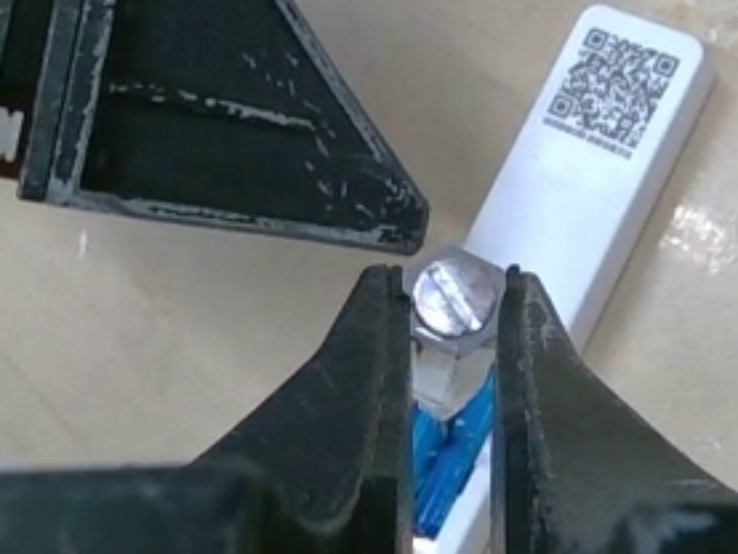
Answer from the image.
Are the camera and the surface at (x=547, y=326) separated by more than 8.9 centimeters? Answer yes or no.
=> yes
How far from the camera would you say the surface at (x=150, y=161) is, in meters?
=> roughly 0.212 meters
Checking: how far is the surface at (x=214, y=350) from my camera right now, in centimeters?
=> roughly 31.1 centimeters
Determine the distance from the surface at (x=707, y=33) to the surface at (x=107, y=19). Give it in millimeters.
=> roughly 157 millimeters
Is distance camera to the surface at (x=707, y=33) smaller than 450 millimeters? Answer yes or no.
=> yes
